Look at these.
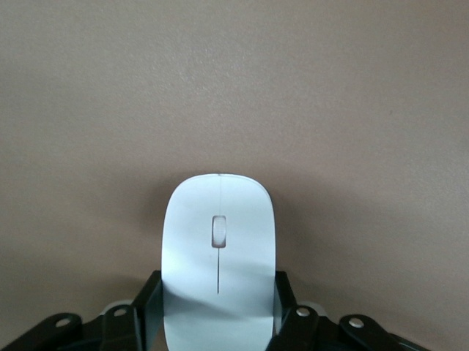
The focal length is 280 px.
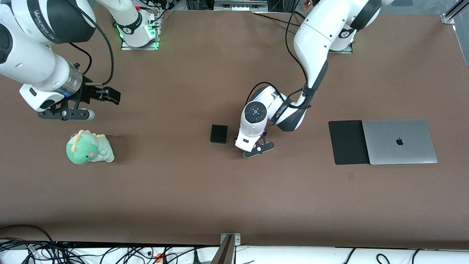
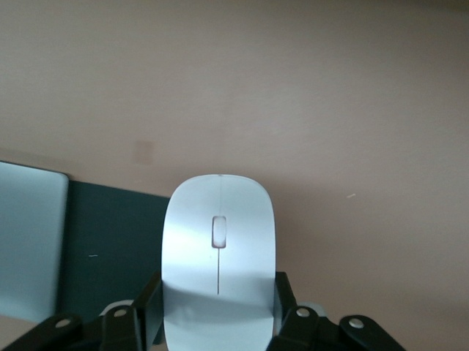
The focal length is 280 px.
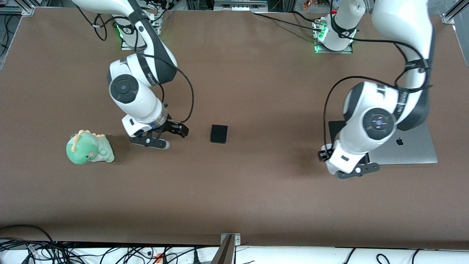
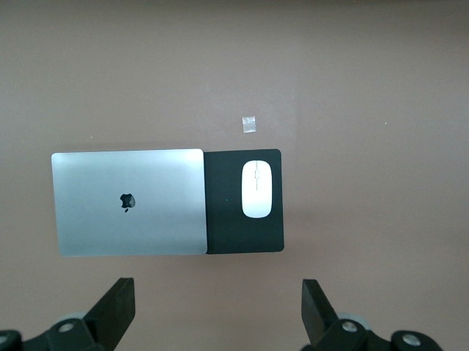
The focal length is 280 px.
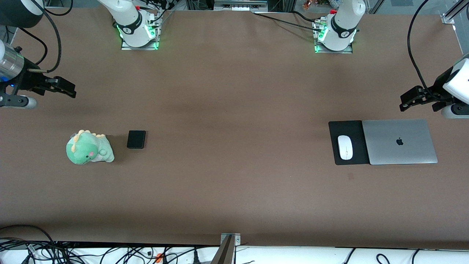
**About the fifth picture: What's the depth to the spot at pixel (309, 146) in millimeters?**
I'd estimate 554 mm.

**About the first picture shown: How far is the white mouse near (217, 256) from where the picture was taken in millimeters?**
Maybe 143 mm.

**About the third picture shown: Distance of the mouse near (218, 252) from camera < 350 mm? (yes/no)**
Yes.

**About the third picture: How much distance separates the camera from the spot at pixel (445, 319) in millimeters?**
349 mm from the camera.

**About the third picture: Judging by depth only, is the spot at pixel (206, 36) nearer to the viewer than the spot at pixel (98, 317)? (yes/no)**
No.

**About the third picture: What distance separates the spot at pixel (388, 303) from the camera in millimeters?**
Around 353 mm.

